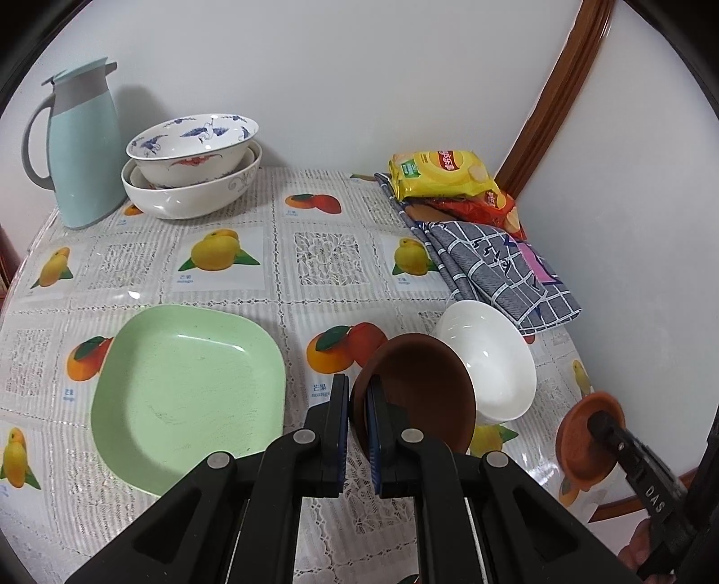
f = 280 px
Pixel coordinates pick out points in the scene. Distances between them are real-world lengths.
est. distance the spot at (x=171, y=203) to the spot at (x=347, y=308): 23 cm.
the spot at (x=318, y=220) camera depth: 35 cm.
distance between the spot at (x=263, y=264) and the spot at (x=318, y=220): 11 cm.
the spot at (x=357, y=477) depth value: 19 cm.
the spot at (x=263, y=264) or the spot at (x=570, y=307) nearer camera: The spot at (x=263, y=264).
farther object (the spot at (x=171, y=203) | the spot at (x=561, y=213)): The spot at (x=561, y=213).
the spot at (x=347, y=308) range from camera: 28 cm.
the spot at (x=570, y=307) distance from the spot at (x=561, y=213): 27 cm.
